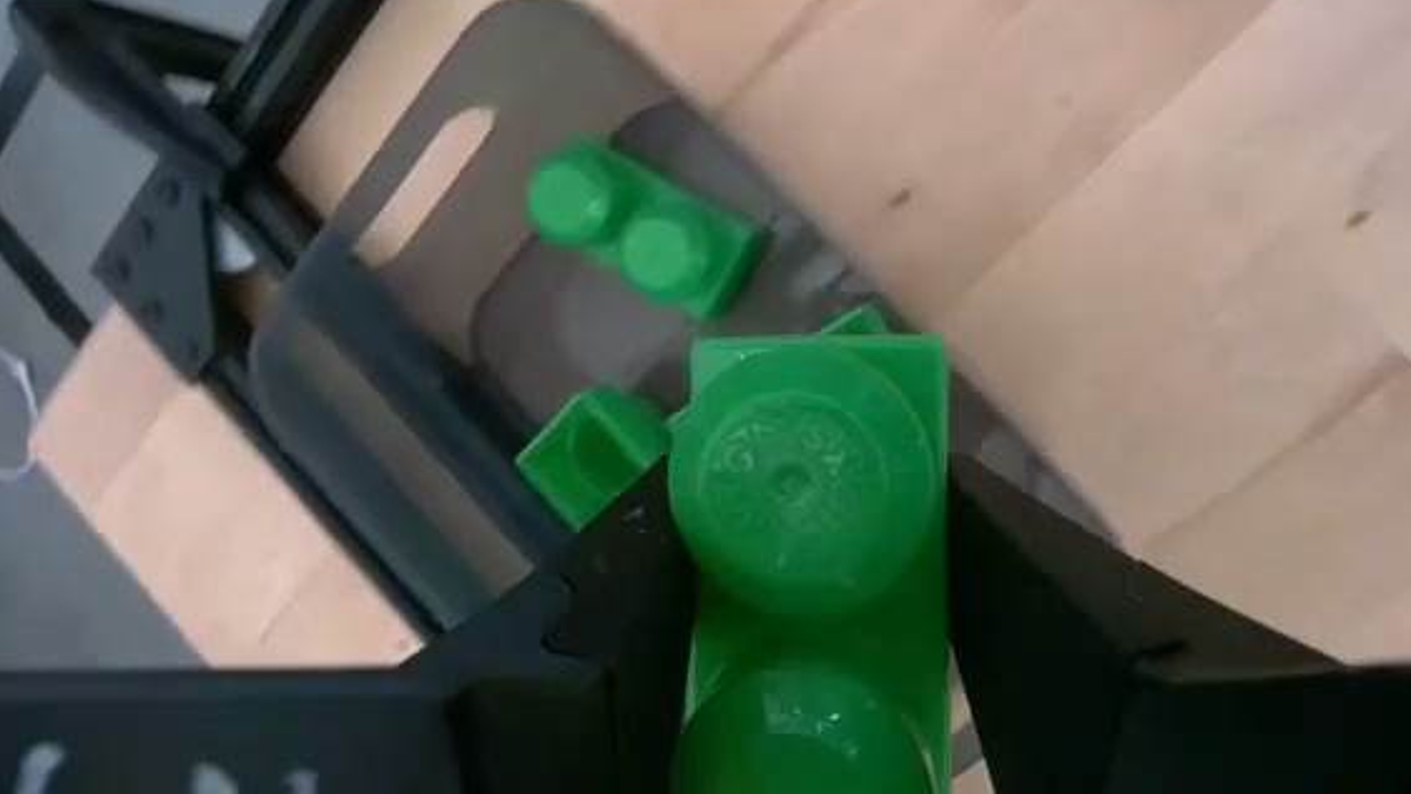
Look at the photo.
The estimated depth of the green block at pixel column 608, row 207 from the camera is 8.7 in.
